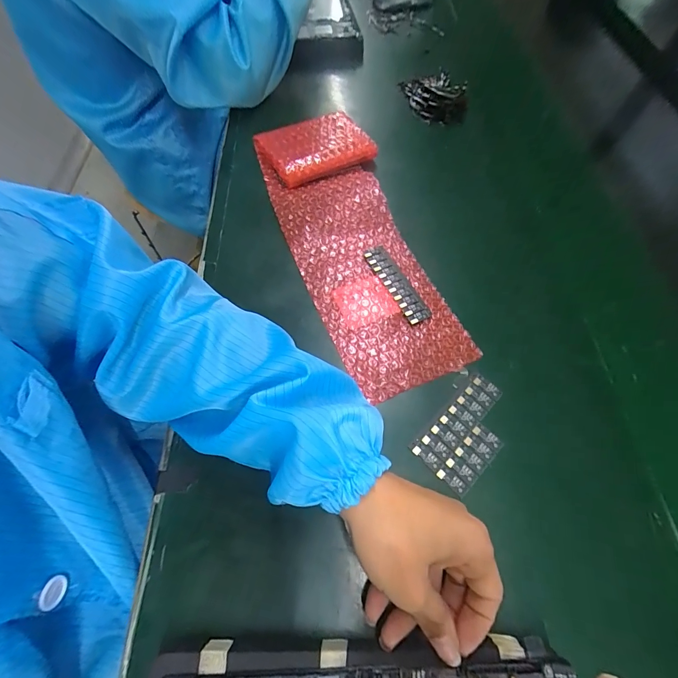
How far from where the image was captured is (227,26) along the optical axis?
398 millimetres

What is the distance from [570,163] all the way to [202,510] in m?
1.452

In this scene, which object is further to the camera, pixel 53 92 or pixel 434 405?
pixel 53 92

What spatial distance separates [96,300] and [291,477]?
0.530 feet

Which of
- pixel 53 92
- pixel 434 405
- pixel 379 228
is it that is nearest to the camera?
pixel 434 405

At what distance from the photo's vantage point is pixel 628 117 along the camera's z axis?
957 mm

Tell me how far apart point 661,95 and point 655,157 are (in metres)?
0.240

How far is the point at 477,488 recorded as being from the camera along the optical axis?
261 mm

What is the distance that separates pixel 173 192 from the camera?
2.223ft

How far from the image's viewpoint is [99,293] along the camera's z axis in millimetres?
209

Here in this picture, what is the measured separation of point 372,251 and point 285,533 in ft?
0.901

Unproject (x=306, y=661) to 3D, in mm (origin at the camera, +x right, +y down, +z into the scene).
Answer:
(-19, 192, 201)

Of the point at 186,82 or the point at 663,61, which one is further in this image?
the point at 663,61

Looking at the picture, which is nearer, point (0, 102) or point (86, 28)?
point (86, 28)

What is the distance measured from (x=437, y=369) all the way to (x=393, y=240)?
154 millimetres

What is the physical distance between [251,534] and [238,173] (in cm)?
40.3

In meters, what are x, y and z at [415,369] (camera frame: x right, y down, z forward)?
(0.069, 0.027, 0.301)

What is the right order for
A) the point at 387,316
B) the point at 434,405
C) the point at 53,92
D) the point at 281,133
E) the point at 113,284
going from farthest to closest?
1. the point at 53,92
2. the point at 281,133
3. the point at 387,316
4. the point at 434,405
5. the point at 113,284

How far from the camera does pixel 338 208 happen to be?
0.373m

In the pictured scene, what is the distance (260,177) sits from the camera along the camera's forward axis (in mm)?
418

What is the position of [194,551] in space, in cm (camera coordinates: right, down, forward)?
(-10.6, 15.5, 24.6)

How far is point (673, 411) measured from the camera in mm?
1593

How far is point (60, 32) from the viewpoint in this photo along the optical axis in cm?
46.6
